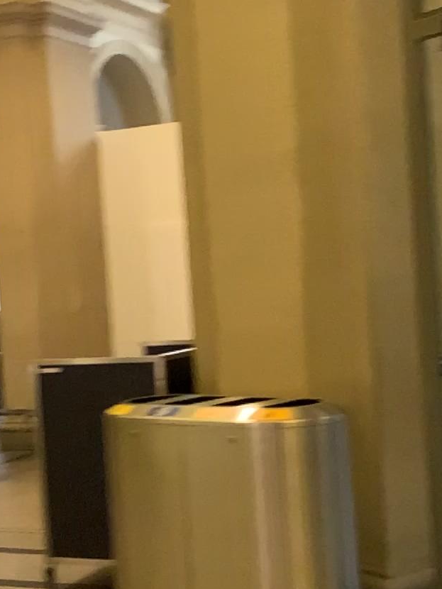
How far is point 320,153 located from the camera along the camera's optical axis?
195 inches

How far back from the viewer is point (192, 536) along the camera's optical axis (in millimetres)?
4595

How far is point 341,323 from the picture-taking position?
16.4 ft

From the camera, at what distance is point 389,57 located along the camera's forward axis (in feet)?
15.7

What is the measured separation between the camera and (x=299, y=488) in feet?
14.3

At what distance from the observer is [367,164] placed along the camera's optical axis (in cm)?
487

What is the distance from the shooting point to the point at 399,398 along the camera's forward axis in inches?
185

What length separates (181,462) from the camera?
4609 millimetres

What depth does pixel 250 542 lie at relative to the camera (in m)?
4.38

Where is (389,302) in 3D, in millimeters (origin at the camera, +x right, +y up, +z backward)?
(706, -35, -4777)
